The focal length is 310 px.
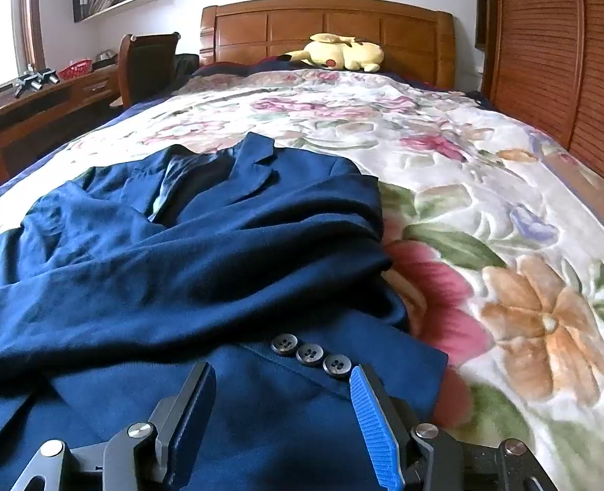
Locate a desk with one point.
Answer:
[31, 106]

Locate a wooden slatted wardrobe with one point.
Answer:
(591,71)

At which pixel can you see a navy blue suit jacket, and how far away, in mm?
(204, 269), 165 mm

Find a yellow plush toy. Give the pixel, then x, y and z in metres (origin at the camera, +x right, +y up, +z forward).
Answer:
(344,53), at (0.194, 0.848, 1.224)

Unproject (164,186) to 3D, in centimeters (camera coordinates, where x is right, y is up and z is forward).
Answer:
(-14.8, 6.7, 32.5)

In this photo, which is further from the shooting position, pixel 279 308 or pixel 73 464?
pixel 279 308

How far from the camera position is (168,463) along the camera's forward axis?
57mm

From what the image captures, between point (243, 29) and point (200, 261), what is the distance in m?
1.712

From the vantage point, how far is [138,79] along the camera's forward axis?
1113 mm

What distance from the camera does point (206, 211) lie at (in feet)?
0.948

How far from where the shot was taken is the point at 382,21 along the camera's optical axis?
1256mm

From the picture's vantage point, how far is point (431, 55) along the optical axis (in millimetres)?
1289

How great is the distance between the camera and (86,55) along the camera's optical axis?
4.933 feet

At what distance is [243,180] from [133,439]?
311 mm

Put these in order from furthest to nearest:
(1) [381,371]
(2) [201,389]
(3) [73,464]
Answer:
(1) [381,371]
(2) [201,389]
(3) [73,464]

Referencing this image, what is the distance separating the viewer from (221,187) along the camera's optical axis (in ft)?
1.097

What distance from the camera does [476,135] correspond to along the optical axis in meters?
0.569

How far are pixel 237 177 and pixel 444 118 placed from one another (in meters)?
0.596

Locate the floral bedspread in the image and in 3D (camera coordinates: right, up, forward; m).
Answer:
(515, 269), at (0.185, -0.015, 0.235)

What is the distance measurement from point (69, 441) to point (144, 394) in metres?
0.049

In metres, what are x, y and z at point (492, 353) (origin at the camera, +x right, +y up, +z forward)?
(0.119, -0.062, 0.166)

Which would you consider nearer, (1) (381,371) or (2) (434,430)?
(2) (434,430)

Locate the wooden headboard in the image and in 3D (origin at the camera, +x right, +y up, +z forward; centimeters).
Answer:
(326, 27), at (13.7, 108.3, 132.4)
